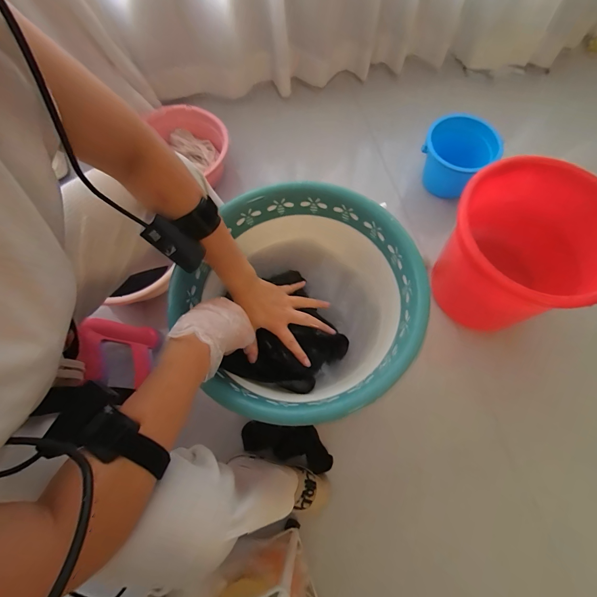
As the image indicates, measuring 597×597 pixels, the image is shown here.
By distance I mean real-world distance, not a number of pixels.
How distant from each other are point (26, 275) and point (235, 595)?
0.619m

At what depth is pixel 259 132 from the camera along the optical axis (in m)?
1.173

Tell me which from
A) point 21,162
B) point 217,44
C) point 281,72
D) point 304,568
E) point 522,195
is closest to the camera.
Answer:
point 21,162

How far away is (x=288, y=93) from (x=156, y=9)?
1.394 feet

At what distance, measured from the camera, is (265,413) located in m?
0.405

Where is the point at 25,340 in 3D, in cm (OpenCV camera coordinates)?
(-19.1, 3.1, 23.5)

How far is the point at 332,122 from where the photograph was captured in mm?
1142

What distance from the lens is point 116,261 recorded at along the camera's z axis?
52.1 cm

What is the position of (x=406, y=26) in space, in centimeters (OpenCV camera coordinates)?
(35.4, -87.4, 104.2)

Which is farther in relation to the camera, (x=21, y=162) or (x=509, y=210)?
(x=509, y=210)

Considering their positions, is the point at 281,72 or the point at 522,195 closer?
the point at 522,195

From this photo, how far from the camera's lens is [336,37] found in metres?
1.090

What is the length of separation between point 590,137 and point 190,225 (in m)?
1.544

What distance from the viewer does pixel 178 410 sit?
0.318 m

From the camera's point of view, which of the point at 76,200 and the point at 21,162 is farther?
the point at 76,200

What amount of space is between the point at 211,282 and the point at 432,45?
116.5cm

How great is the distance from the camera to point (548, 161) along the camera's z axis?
653 millimetres

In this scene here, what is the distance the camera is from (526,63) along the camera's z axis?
3.790ft

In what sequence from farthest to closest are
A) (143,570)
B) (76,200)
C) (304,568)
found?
(304,568), (76,200), (143,570)

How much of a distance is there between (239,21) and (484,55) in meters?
0.843

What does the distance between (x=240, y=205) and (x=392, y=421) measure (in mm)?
807

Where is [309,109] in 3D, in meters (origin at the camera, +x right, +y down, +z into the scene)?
(0.045, -0.662, 1.146)

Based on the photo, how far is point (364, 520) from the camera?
0.779 m
